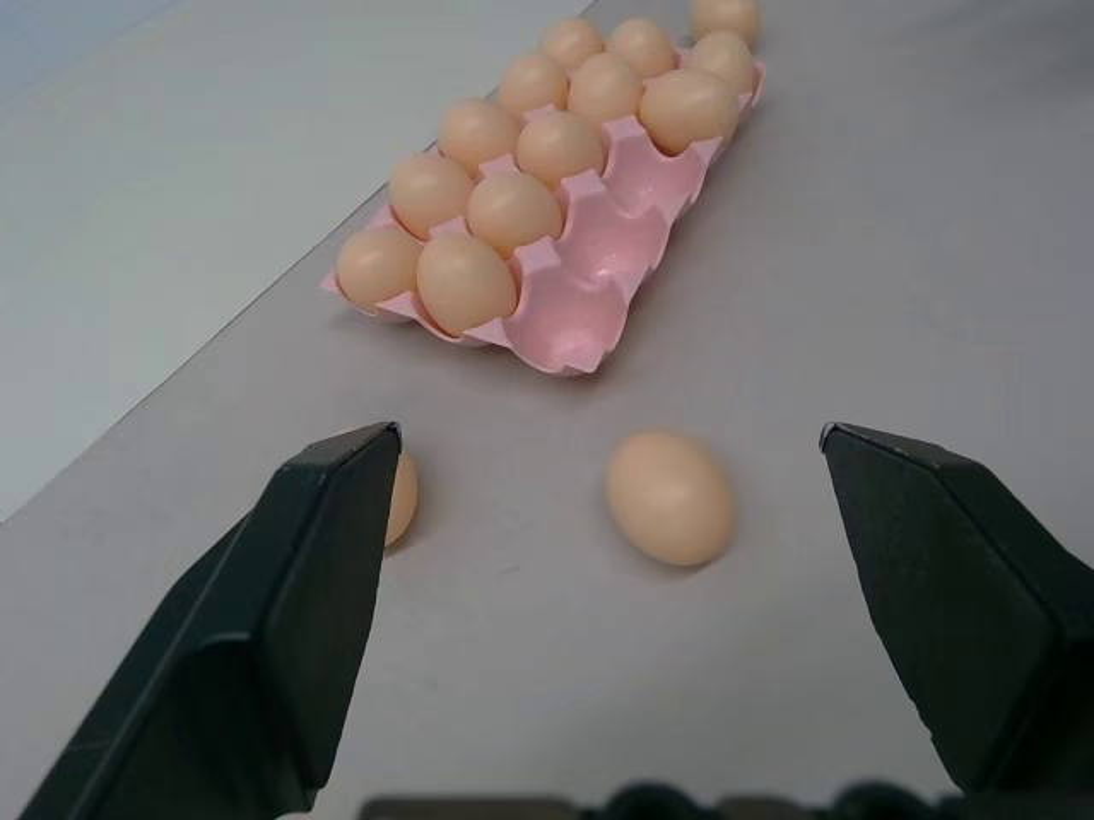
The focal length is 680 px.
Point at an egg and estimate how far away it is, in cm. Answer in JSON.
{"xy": [670, 494], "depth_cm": 21.2}
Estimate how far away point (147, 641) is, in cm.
6.1
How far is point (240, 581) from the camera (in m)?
0.063
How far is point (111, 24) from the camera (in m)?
0.579
